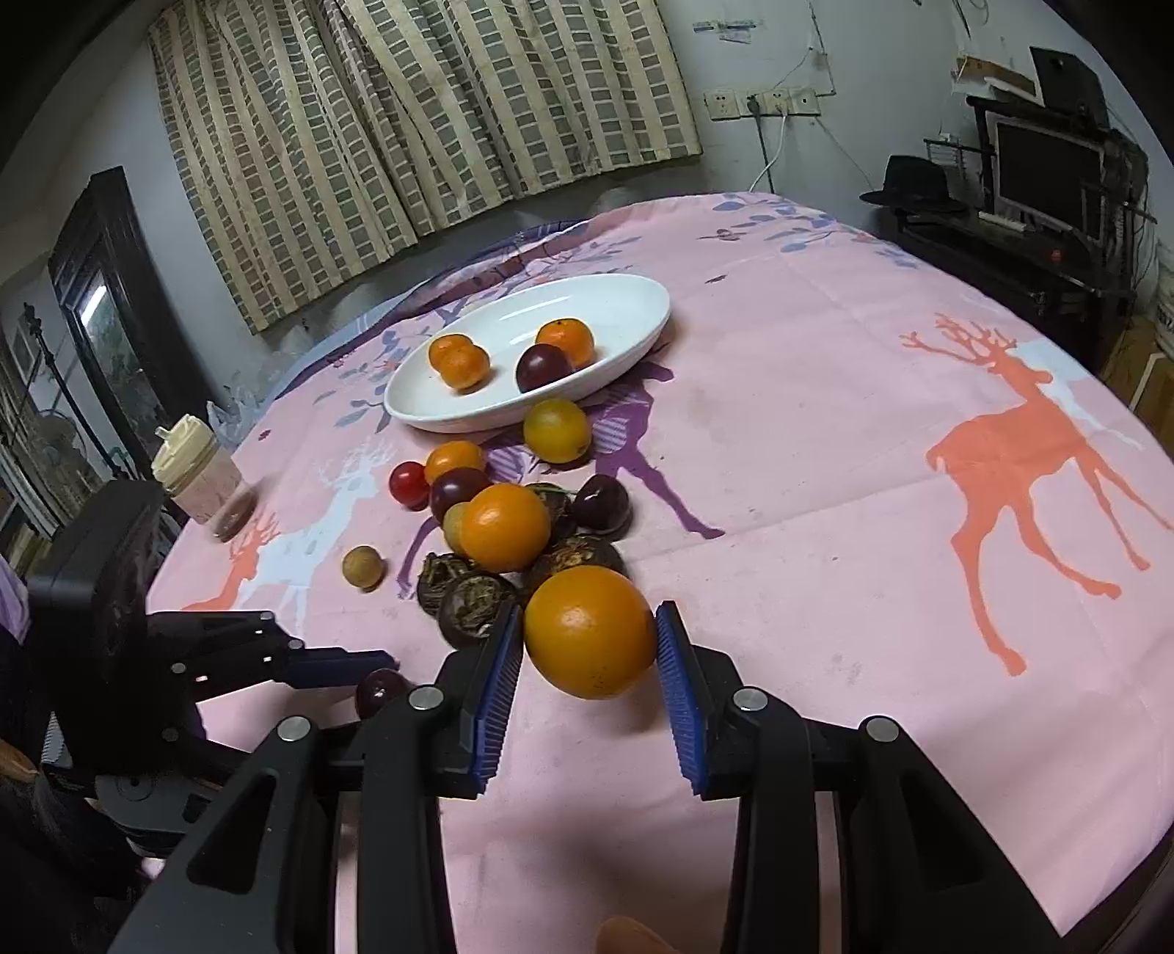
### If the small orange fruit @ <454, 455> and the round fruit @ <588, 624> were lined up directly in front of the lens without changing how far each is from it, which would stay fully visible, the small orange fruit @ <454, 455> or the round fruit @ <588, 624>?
the round fruit

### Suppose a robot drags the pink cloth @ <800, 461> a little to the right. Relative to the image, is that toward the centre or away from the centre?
away from the centre

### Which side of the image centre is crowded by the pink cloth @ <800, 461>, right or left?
right

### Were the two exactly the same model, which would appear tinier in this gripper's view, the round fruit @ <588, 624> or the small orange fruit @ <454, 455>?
the small orange fruit

